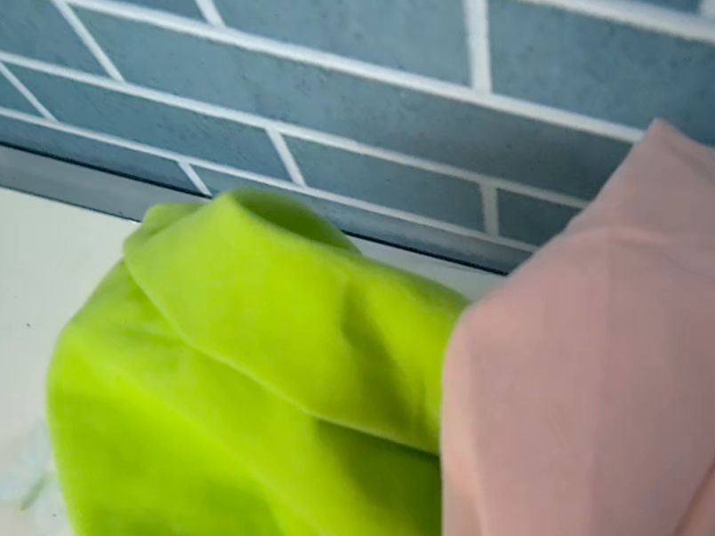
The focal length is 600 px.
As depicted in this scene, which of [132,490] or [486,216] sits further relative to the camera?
[486,216]

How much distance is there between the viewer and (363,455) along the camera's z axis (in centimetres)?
10.1

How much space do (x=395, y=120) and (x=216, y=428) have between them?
0.511 ft

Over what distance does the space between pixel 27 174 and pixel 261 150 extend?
5.32 inches

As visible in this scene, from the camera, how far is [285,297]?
0.349 ft

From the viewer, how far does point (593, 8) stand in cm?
16.2

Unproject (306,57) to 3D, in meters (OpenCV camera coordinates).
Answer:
(-0.013, -0.064, 0.231)

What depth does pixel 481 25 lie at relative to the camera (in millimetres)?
184

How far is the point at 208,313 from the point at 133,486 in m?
0.035

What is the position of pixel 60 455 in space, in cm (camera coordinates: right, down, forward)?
(-5.1, 3.3, 12.3)

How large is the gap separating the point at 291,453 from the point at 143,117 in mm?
240

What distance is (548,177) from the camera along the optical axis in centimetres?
22.4

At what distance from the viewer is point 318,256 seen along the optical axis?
108 mm

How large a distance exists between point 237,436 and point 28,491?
21.4 centimetres

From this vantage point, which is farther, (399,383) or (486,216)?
(486,216)

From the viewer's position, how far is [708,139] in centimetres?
17.6

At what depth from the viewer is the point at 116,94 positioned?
30.6cm

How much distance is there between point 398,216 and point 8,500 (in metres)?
0.191

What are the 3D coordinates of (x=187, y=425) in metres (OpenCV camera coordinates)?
(-0.028, 0.027, 0.116)

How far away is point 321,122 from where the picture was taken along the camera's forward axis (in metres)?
0.258
